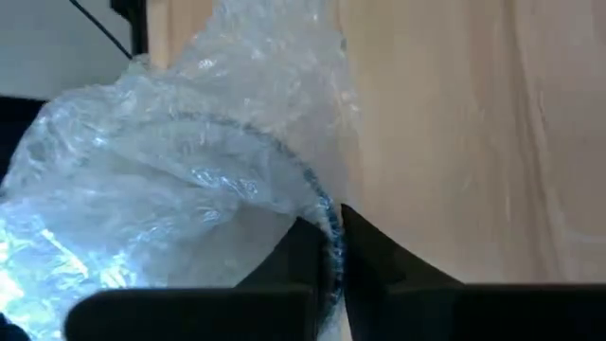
Along the viewing direction, how far away is pixel <464, 254>, in cm? Tell me briefly.

Close to 22.2cm.

Along the viewing direction, how far away is pixel <204, 224>, in cm? Tell me briefly.

Close to 9.6cm.

Along the viewing direction, how far away is pixel <455, 28>, in cm? Tell me briefly.

Close to 23.6cm.

Along the viewing direction, how far away is pixel <35, 186>, in cm? Tell me briefly.

Close to 9.7cm.

Along the viewing direction, how far away is pixel <569, 100>, in cm? Tell me briefly.

Close to 21.5cm.

Along the viewing direction, how far away is pixel <591, 133>, in cm? Tell me briefly.

Close to 21.0cm.

Where along the depth axis is pixel <397, 163>, counting from the camera, in cm? Tell me briefly.

Approximately 23.8cm.

What is the distance between pixel <569, 100> and pixel <35, 186>, measured point to point, in cm? Tell me briefly.

Close to 30.3cm.

